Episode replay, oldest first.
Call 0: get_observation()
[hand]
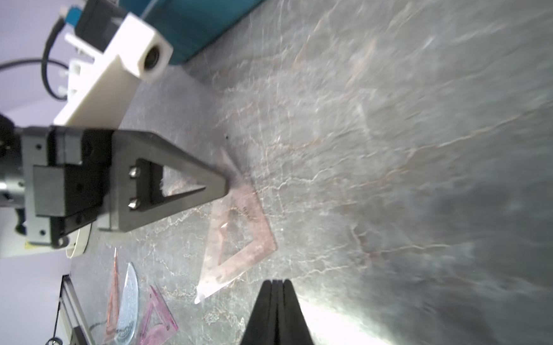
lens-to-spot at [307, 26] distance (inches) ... 6.4
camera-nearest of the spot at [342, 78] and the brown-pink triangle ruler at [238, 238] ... spot at [342, 78]
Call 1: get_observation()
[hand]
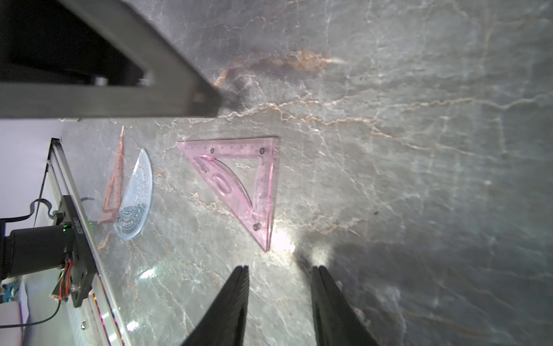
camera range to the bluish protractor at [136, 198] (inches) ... 8.7
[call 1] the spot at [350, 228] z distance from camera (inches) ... 4.0
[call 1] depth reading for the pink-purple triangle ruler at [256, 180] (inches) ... 5.3
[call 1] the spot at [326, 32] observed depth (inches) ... 4.6
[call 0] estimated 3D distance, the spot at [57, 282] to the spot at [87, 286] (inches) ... 10.0
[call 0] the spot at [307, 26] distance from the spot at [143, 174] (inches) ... 6.2
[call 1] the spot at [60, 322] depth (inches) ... 12.5
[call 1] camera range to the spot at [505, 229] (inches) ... 2.9
